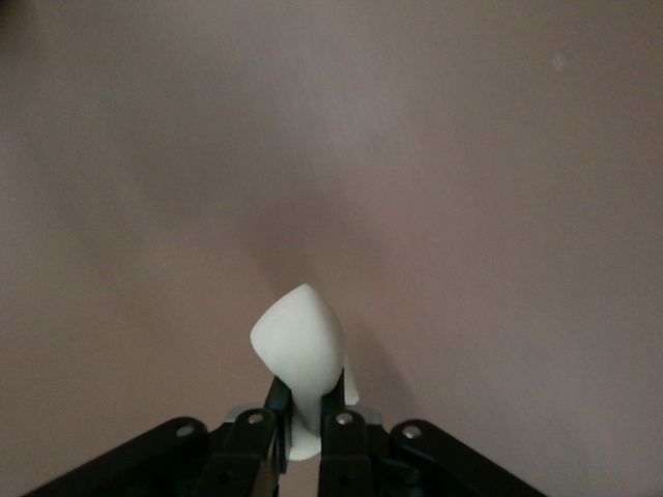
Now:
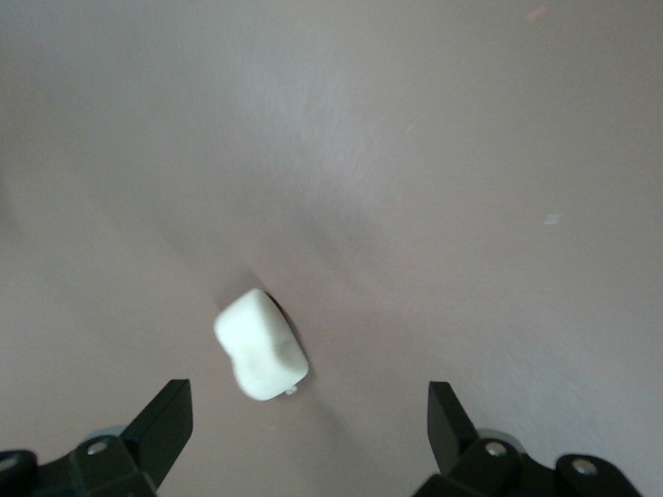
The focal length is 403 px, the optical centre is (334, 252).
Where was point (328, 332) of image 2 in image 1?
[322, 168]
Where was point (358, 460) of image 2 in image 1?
[338, 298]
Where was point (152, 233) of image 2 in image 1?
[164, 64]
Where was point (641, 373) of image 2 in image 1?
[633, 225]
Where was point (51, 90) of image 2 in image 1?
out of view
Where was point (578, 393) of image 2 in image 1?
[566, 243]
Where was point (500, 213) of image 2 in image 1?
[505, 56]
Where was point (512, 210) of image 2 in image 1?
[517, 53]
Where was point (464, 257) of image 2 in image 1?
[464, 98]
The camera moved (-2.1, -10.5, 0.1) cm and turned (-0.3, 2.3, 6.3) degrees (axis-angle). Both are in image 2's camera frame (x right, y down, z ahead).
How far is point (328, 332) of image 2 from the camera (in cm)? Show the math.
Same point in image 1: (322, 168)
Lens distortion: small
With the camera's turn undone = (322, 168) rotated by (0.3, -2.3, -6.3) degrees = (296, 168)
Disparity in y = 168 - 332 = -164 px
Pixels from centre = 168 - 252 = -84 px
Depth = (focal length * move down - pixels from centre * move ahead) / disparity = (403 * (-10.5) - (-84) * 0.1) / (-164) = (-4231.5 - (-8.4)) / (-164) = -4223.1 / (-164) = 25.8 cm
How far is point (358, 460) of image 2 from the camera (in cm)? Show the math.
Same point in image 1: (338, 298)
Lens distortion: small
With the camera's turn undone = (338, 298) rotated by (0.3, -2.3, -6.3) degrees = (327, 296)
Disparity in y = 296 - 460 = -164 px
Pixels from centre = 296 - 252 = 44 px
Depth = (focal length * move down - pixels from centre * move ahead) / disparity = (403 * (-10.5) - 44 * 0.1) / (-164) = (-4231.5 - 4.4) / (-164) = -4235.9 / (-164) = 25.8 cm
